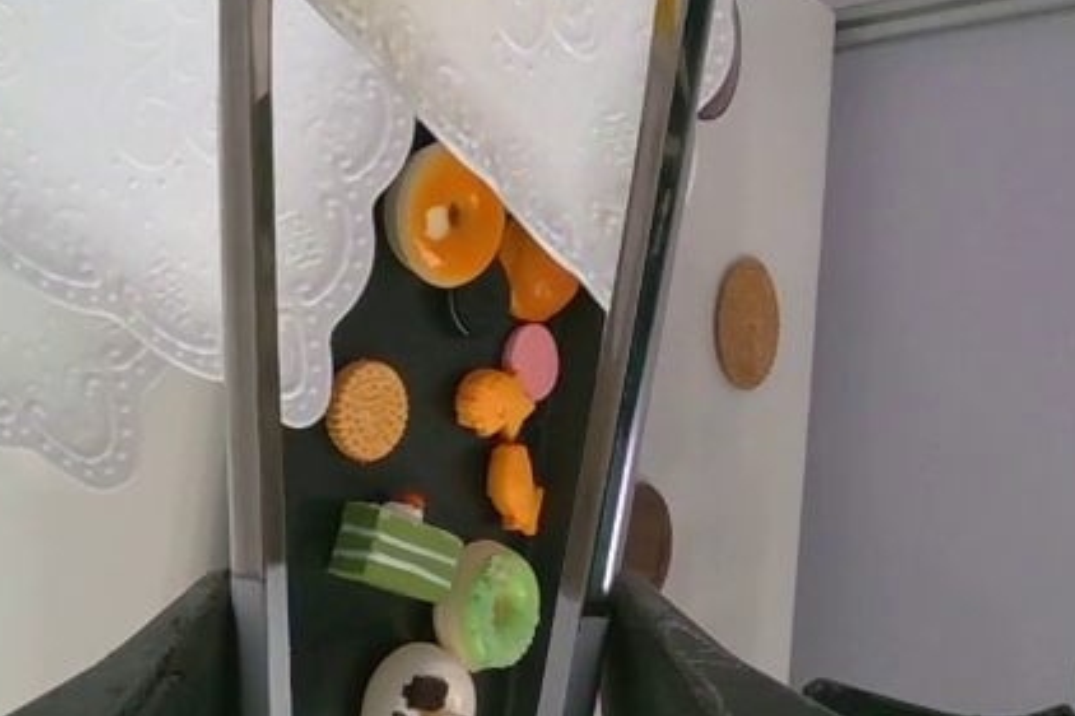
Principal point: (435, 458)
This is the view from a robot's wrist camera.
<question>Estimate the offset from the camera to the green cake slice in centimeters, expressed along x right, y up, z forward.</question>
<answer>[-1.9, -4.6, 52.0]</answer>
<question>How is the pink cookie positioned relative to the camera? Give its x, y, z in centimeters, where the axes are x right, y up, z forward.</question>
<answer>[5.4, 6.1, 62.3]</answer>
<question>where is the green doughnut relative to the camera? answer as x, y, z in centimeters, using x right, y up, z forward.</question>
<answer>[2.7, -8.4, 57.6]</answer>
